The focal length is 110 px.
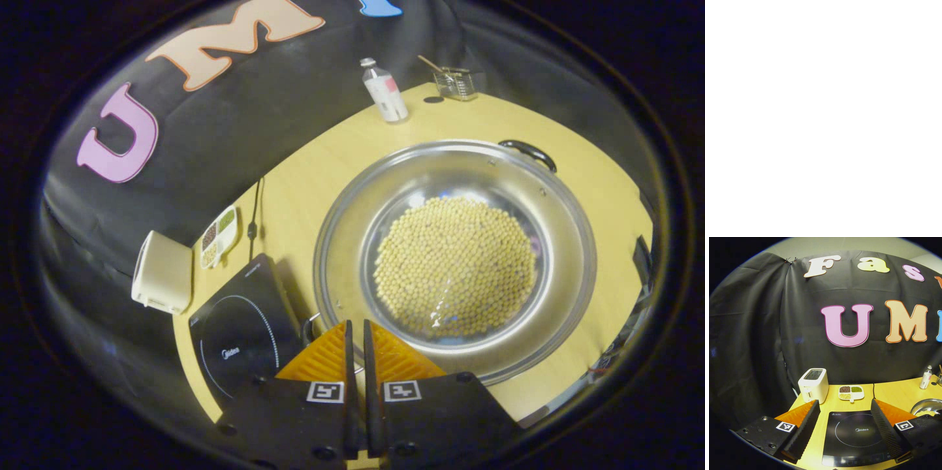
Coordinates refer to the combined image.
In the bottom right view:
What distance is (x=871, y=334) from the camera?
57.6cm

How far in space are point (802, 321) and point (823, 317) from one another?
15.6 cm

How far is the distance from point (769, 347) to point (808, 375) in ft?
1.255

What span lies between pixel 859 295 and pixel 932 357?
2.547 ft

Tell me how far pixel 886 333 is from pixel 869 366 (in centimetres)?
27.4

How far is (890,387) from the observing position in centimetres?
55.8

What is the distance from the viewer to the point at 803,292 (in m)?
0.629

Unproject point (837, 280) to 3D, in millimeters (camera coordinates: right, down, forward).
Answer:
(49, -565, 533)

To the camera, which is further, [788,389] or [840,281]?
[788,389]

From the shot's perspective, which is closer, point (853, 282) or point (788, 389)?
point (853, 282)

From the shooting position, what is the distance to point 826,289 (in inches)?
22.67

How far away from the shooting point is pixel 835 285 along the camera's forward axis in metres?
0.547

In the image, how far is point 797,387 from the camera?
0.859m

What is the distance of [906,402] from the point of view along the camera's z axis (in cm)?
36.5

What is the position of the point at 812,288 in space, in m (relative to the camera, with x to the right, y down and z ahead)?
(-0.116, -0.521, 0.601)

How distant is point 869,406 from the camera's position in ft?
1.423
